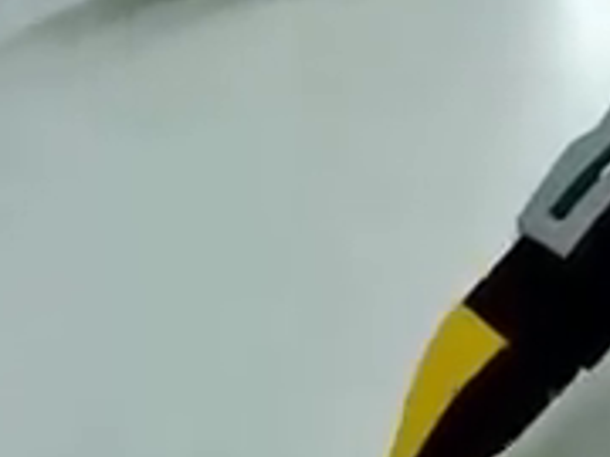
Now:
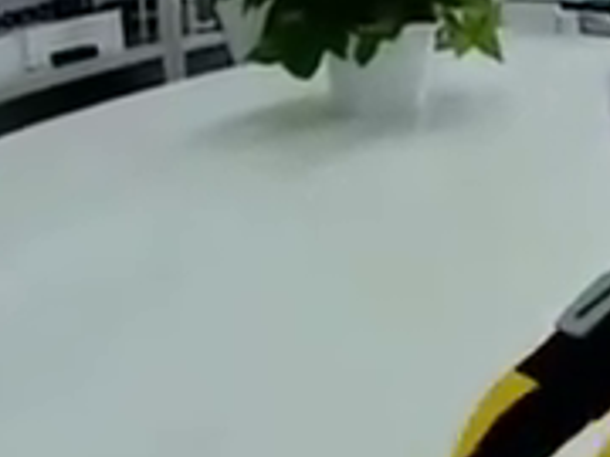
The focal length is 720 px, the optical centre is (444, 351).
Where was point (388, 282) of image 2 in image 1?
[256, 184]
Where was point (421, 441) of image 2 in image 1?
out of view
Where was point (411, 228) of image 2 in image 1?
[282, 104]
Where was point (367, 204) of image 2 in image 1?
[220, 82]
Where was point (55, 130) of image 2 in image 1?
out of view
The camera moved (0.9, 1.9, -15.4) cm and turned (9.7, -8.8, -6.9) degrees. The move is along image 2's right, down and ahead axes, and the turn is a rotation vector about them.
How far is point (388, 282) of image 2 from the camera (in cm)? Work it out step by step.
Same point in image 1: (256, 184)
Lens distortion: too large to triangulate
Depth by eye ≈ 48.6 cm
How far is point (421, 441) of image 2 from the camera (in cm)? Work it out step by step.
Same point in image 1: out of view, so can't triangulate
Depth by eye ≈ 34.0 cm
